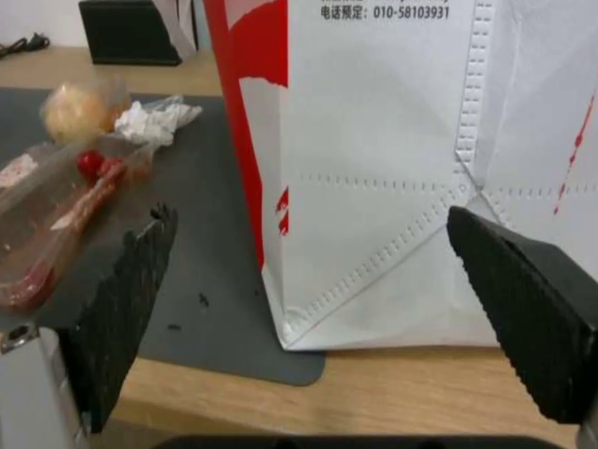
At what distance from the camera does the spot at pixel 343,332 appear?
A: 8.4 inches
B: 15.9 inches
A
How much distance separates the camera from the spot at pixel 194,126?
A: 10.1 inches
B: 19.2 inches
B
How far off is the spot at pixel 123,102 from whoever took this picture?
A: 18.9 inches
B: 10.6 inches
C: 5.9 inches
A
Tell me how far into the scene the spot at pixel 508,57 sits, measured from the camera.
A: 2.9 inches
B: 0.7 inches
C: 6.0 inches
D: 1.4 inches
C
